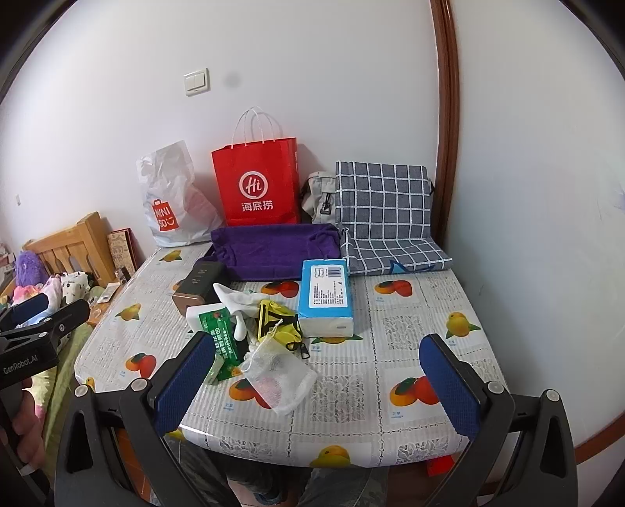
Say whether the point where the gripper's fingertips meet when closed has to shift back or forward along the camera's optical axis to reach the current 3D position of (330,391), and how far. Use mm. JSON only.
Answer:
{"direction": "forward", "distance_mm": 195}

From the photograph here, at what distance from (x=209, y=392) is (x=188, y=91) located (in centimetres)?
85.1

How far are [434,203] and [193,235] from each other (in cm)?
81.0

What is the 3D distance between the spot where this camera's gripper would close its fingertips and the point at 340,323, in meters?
0.27

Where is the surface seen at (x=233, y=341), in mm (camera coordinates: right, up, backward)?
(-145, -132, -383)

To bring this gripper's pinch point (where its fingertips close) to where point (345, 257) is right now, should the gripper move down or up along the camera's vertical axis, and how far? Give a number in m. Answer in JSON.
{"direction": "up", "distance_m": 0.054}

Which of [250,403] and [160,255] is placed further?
[160,255]

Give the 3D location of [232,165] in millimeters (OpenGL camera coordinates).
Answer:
(-241, 283, -610)

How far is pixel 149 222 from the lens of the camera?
64.4 centimetres

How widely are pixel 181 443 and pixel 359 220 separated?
0.63 metres

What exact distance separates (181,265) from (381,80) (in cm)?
82.2

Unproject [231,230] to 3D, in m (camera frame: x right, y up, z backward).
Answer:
(-0.259, 0.104, -0.691)

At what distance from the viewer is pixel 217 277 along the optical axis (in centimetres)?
47.4

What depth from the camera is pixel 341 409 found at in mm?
301

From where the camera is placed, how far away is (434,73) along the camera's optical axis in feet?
1.73

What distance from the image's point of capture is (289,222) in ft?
2.34

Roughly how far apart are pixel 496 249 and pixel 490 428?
62.7cm

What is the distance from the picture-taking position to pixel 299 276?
0.53 metres

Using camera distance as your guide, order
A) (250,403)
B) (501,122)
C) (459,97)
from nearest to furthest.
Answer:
1. (250,403)
2. (501,122)
3. (459,97)

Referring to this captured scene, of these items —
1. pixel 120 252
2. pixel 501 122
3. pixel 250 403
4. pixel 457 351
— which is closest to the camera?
pixel 250 403

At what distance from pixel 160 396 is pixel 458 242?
83.9cm

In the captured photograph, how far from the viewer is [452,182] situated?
2.267 feet

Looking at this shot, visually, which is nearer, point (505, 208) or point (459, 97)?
point (505, 208)

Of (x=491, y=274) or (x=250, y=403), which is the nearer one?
(x=250, y=403)

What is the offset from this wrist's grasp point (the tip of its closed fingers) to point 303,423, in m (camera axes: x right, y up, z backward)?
(-0.021, -0.186, -0.156)

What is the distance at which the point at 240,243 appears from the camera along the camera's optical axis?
26.55 inches

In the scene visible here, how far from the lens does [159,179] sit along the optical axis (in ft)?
1.76
